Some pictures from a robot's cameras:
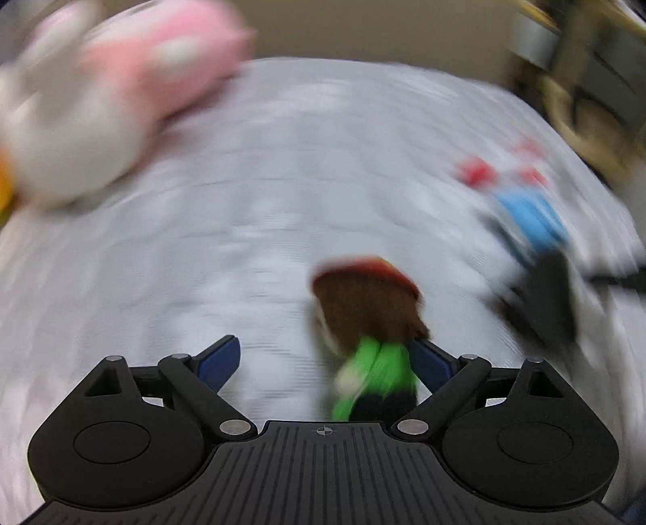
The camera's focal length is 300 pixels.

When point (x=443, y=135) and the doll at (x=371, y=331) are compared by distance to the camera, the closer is the doll at (x=371, y=331).
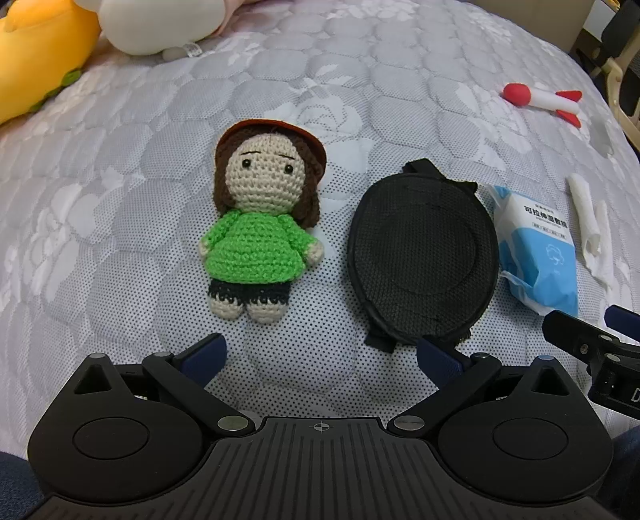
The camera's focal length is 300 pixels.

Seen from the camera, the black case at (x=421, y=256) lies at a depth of 7.3 inches.
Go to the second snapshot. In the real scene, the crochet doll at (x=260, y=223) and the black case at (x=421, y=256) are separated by 4.1 inches, point to point.
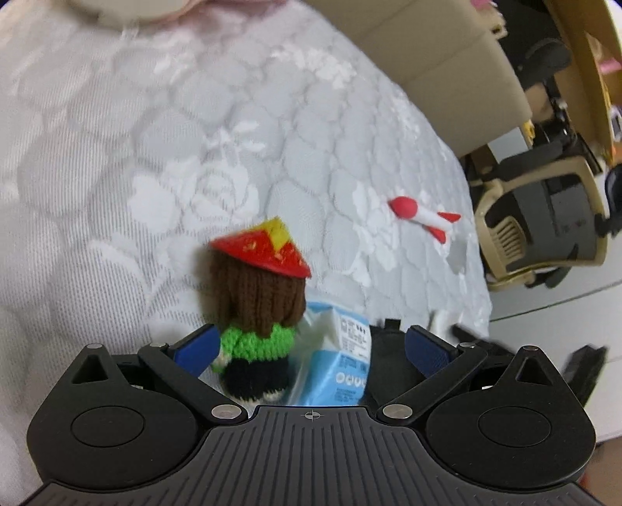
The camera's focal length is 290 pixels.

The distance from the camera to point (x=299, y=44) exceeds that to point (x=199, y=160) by 7.0 inches.
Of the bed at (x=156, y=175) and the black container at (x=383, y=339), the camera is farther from the black container.
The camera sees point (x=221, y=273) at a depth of 7.0 inches.
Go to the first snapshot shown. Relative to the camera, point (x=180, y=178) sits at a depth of 11.7 inches.
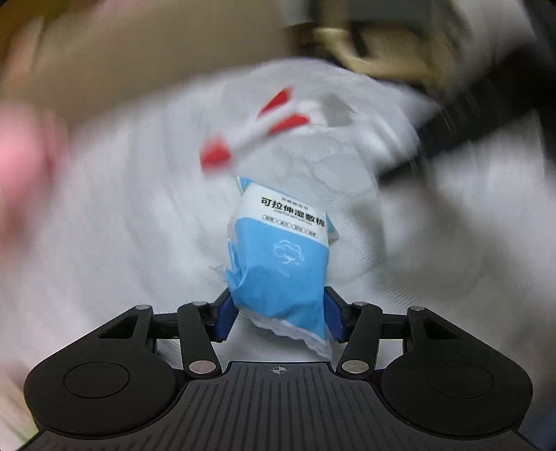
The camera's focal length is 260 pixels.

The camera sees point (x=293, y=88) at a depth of 19.0 inches.
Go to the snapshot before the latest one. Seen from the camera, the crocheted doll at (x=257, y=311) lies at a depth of 6.8 inches.
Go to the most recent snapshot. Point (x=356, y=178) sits 10.4 inches from the camera.
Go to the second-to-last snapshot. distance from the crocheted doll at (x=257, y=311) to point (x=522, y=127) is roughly 44.1 inches
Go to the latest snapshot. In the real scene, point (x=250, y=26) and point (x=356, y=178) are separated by 26.5 inches, point to point.
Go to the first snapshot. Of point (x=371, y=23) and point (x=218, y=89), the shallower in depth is point (x=218, y=89).
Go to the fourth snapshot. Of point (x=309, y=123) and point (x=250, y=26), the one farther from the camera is point (x=250, y=26).
